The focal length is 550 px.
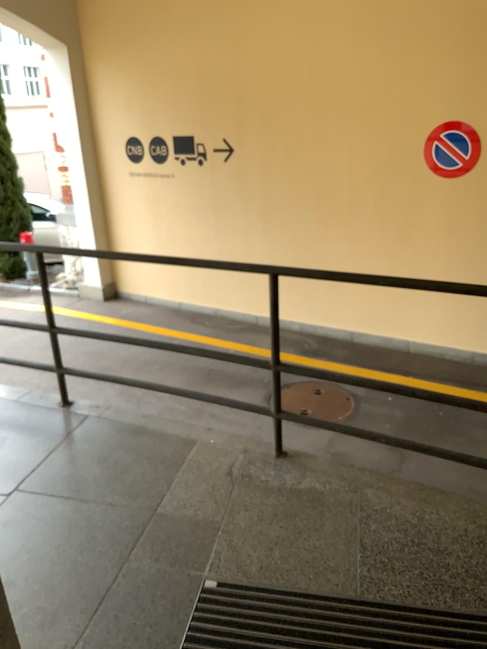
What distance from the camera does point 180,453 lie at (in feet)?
8.69

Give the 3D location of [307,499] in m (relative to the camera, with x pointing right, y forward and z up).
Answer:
(0.27, 2.30, -0.77)

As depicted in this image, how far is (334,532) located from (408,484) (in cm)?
46

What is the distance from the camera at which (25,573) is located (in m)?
1.98

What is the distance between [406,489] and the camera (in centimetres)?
232

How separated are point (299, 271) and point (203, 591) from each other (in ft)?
4.05

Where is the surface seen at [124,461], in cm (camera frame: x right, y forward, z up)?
(-56, 260, -69)

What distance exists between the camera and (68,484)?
2.45 metres

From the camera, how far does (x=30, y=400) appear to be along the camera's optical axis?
3.24 m

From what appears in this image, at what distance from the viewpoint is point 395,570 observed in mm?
1916

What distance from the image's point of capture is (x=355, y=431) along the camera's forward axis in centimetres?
221

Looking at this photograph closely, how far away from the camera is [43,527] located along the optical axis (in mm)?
2195

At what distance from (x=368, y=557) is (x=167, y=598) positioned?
0.73 meters

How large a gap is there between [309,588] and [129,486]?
93 centimetres

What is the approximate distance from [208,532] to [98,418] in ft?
3.72

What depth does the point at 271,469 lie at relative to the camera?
2.50m

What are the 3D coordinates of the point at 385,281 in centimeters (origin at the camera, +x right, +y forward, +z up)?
(59, 223, 15)
